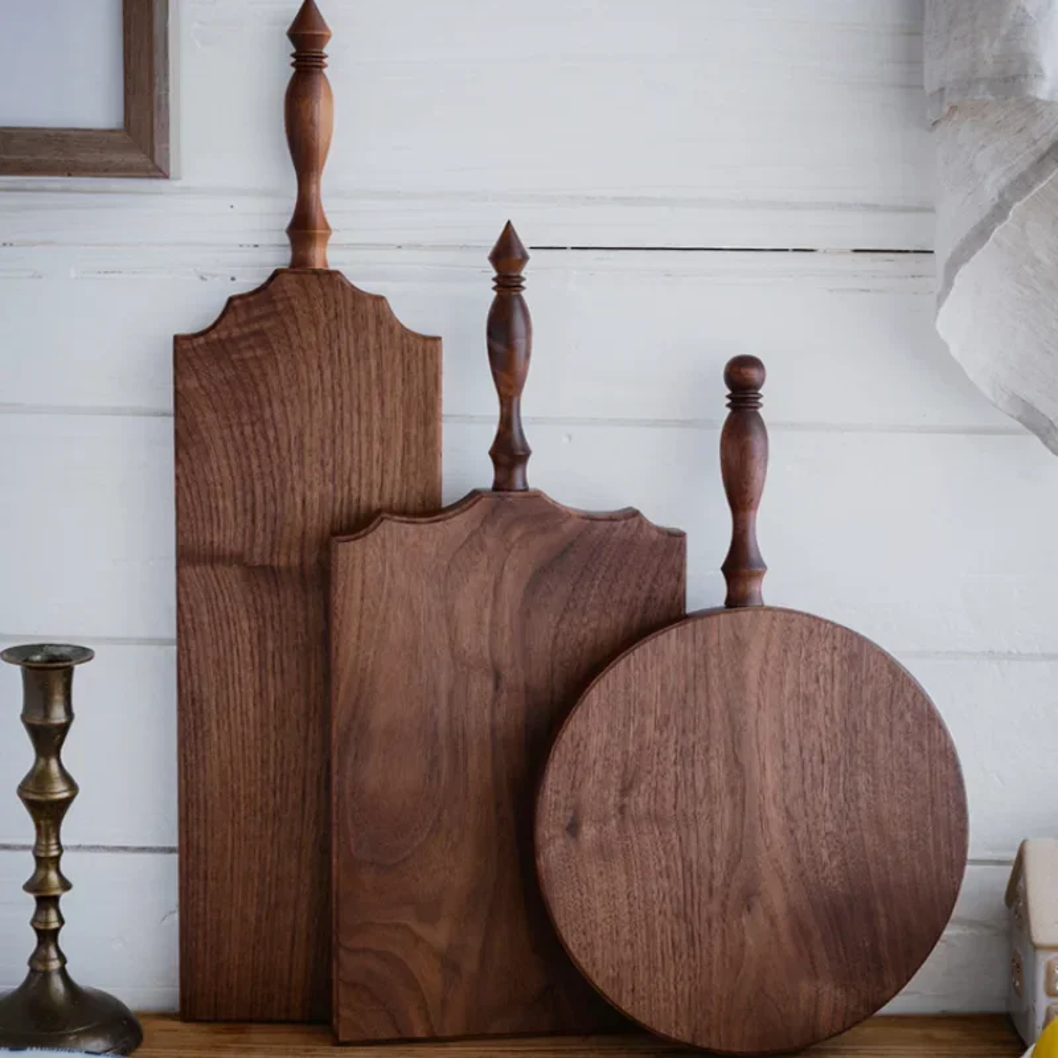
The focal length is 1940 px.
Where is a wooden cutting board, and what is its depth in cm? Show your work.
Position in the image: (471, 728)
Edges: (425, 1032), (517, 238)
Size in pixels = sqrt((517 - 425)^2 + (1032 - 238)^2) = 799 px
Actual size: about 47.5 cm
Distance from the camera = focal length * actual size / size in pixels = 1940 * 47.5 / 799 = 115.3 cm
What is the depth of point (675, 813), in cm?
114.0
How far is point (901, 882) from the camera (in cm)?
115.5
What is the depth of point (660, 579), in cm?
115.7
